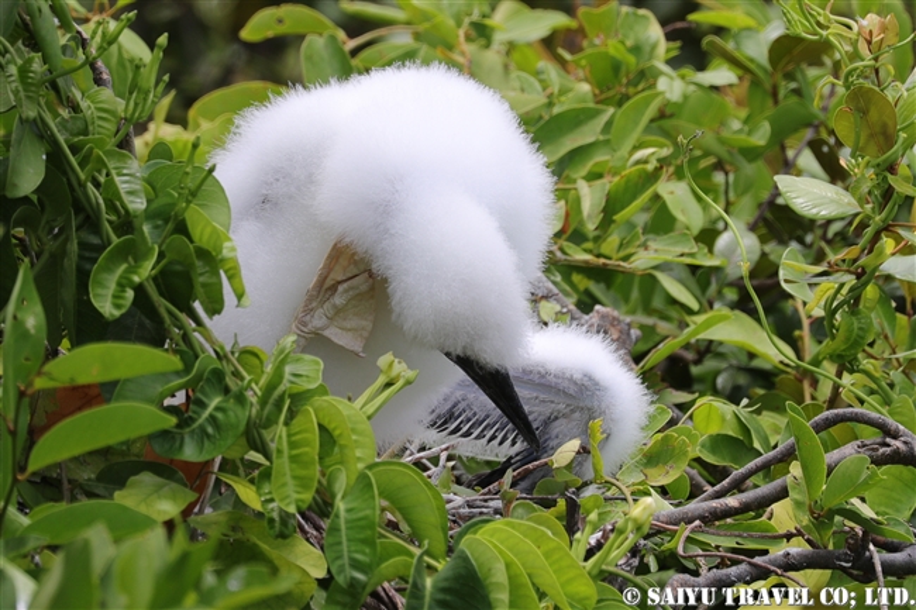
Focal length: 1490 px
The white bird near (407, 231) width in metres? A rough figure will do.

From the image, the width of the white bird near (407, 231) is estimated at 0.22 m.

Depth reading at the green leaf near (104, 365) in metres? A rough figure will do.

The range from the camera to the green leaf near (104, 365) is 0.69 m.

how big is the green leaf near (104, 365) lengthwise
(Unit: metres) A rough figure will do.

Along its longest axis, the green leaf near (104, 365) measures 0.07 m.

